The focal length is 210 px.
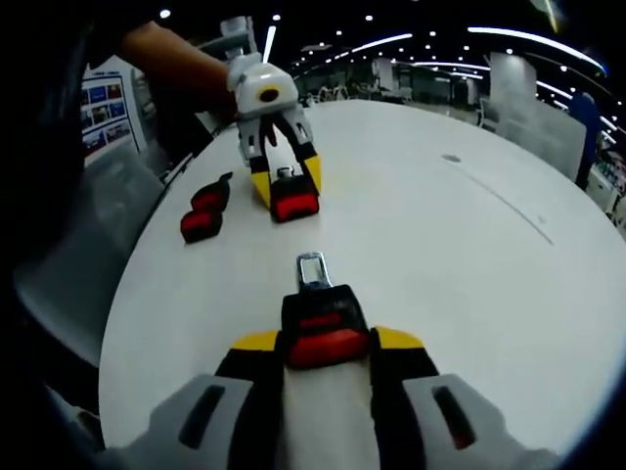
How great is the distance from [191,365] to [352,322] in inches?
4.94

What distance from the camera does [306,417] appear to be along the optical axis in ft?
0.286

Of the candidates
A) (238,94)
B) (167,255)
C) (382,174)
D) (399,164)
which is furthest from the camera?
(399,164)

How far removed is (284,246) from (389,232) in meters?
0.104

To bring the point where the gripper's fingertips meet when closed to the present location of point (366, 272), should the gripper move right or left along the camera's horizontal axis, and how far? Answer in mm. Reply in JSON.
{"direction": "right", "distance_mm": 33}

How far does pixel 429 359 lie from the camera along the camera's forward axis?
0.066 m

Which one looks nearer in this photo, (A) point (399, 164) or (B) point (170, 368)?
(B) point (170, 368)

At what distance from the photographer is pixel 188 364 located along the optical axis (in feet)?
0.369

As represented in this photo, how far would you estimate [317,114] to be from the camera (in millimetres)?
878

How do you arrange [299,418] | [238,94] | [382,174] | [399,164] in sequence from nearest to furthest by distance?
1. [299,418]
2. [238,94]
3. [382,174]
4. [399,164]

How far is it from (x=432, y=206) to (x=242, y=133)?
254mm

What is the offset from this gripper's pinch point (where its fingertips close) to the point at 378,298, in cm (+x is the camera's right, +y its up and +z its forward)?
(3.8, 1.9, 1.9)

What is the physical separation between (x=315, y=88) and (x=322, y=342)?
6.995 meters

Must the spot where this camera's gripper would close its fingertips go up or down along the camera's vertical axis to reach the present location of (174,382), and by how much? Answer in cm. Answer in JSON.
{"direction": "down", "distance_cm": 4.7}

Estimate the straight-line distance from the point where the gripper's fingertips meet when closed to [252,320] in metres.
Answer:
0.057

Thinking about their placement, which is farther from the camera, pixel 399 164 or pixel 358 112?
pixel 358 112

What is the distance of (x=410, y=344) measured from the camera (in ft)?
0.260

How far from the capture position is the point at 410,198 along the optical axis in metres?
0.235

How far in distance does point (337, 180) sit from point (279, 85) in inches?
6.09

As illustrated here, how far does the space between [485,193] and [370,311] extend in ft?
0.857

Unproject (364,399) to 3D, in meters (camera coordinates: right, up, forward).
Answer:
(0.025, -0.092, 0.093)

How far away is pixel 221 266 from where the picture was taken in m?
0.187

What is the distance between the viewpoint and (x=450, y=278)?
145 mm

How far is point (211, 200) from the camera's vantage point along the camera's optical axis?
24.7 centimetres

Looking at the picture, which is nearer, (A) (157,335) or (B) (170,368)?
(B) (170,368)

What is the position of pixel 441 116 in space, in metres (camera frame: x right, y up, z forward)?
(0.608, 0.626, 0.771)

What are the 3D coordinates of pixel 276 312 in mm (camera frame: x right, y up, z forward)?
(-33, -54, 145)
